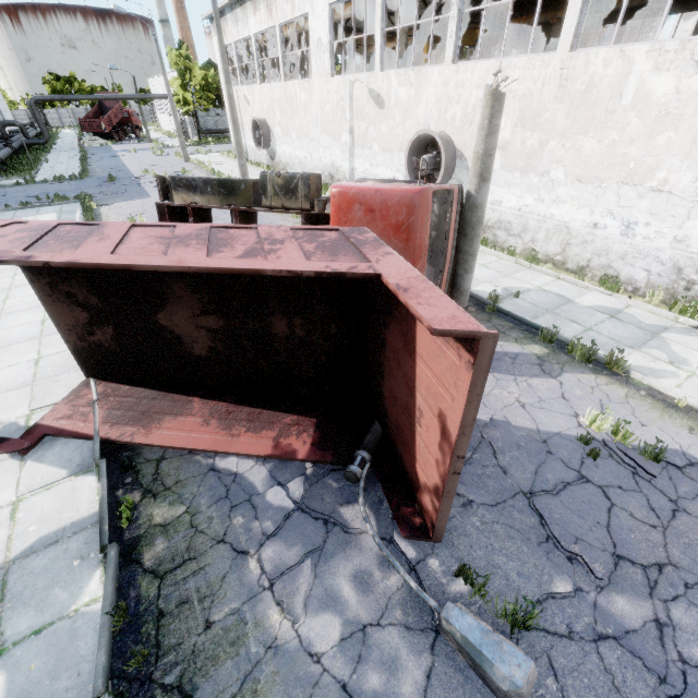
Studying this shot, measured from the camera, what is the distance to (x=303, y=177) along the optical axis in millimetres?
8547

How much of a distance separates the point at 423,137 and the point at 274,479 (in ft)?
45.3

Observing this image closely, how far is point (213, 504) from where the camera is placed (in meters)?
4.82

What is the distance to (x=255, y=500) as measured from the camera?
15.8ft

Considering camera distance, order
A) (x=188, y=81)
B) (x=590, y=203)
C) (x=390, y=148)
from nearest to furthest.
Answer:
(x=590, y=203)
(x=390, y=148)
(x=188, y=81)

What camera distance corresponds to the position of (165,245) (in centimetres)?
420

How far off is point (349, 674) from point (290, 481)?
2.27 meters

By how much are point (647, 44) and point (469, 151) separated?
516 centimetres

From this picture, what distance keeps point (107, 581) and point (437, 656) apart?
3.67m

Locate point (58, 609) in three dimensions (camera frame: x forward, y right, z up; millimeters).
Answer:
(3857, -3213, -2875)

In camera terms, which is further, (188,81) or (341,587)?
(188,81)

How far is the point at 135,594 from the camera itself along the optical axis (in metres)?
3.96

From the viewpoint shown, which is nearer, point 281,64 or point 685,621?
point 685,621

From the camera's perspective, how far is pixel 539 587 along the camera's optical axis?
389 cm

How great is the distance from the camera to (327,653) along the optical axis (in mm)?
3504

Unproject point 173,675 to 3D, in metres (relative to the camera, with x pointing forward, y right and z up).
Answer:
(3.39, -1.70, -3.18)

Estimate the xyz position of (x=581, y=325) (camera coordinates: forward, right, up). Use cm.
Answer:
(836, 558, 56)

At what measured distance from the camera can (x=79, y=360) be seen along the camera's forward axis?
6.62 meters

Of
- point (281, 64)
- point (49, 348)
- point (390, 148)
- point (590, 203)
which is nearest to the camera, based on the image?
point (49, 348)

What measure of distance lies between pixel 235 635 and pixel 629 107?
12.8 m

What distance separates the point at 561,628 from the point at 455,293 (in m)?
6.85

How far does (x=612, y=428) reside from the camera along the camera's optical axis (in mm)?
5781

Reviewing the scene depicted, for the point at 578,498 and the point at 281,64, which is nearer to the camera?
the point at 578,498
